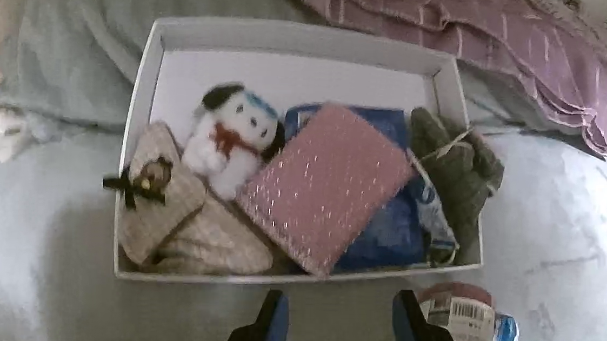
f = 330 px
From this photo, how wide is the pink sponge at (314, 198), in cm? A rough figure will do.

10

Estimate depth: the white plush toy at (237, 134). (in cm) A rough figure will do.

20

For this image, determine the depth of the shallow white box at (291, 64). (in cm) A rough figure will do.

26

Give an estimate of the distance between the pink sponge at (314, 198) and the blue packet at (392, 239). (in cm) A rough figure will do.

6

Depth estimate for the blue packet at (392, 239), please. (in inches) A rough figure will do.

9

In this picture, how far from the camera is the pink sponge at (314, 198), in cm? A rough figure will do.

21

